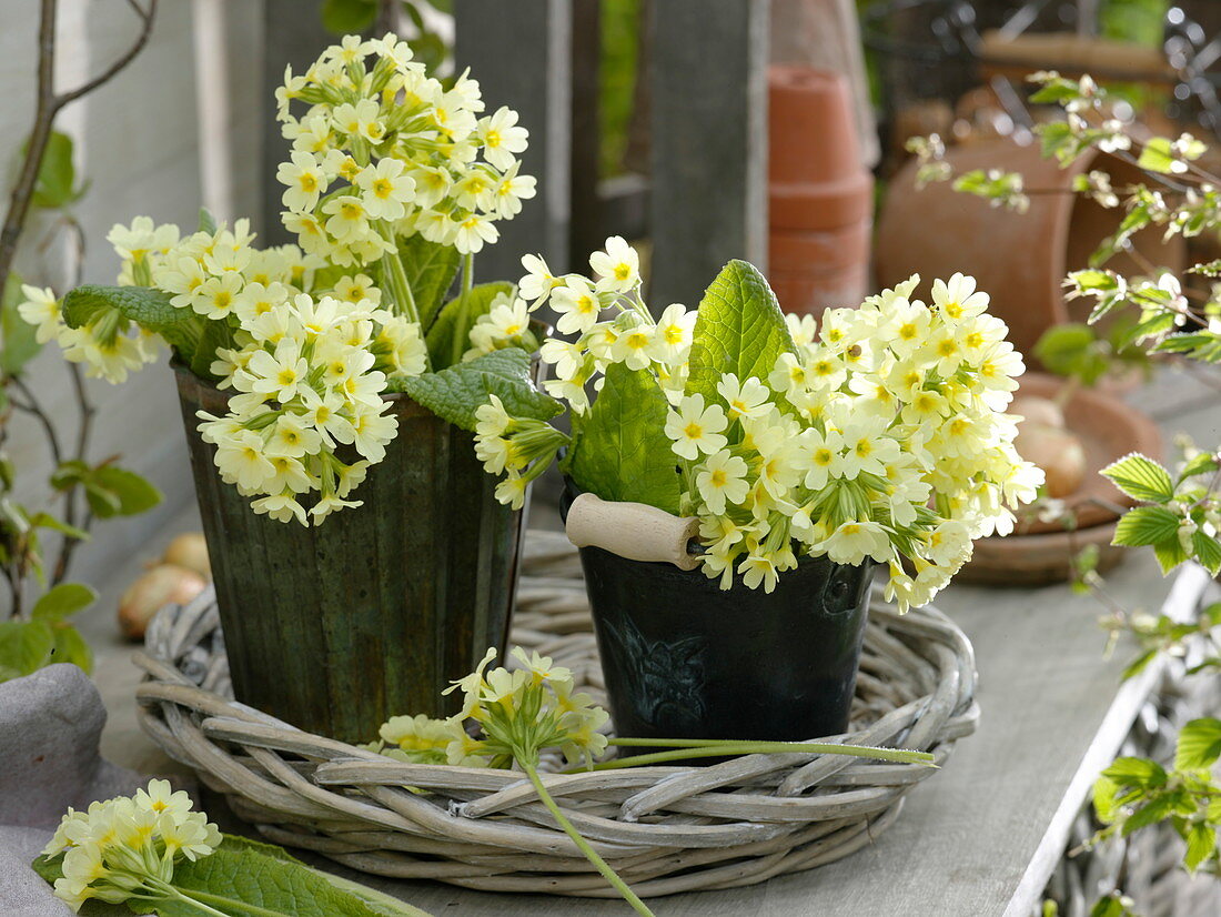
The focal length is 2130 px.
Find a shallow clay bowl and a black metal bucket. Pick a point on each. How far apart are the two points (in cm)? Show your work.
Shallow clay bowl: at (1100, 447), depth ≈ 138.7 cm
Black metal bucket: at (727, 647), depth ≈ 91.9 cm
Offset across the image ≈ 28.4 cm
Depth offset = 138.7 − 91.9 = 46.8 cm
Straight-line distance = √(offset across the image² + depth offset²) = √(28.4² + 46.8²) = 54.7 cm
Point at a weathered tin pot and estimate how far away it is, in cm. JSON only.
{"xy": [359, 580], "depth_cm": 96.2}
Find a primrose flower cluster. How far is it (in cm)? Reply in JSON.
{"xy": [804, 425], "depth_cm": 89.6}
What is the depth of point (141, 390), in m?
1.42
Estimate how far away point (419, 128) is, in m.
0.91
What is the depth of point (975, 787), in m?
1.05
